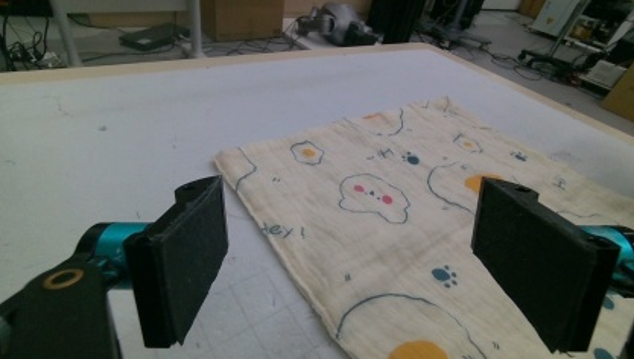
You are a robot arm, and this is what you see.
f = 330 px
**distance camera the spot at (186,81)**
I'd say 0.335 m.

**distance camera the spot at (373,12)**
I'd say 2.914 m.

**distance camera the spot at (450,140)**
I'd say 0.332 m.

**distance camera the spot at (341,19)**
I'd say 2.380 m.

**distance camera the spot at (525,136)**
I'd say 0.371 m.

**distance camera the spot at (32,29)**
I'd say 1.864 m.

